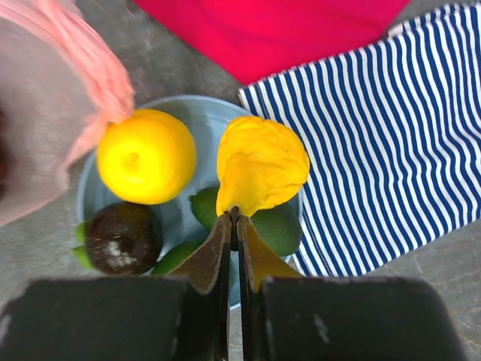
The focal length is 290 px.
Nudging the thin translucent pink plastic bag seen at [65, 86] so it sits further from the image's vertical centre line means moving it which way, left or right?
left
If each half of the frame held a separate inventory, which half's inventory, left or right, would be missing the yellow citrus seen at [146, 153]?
right
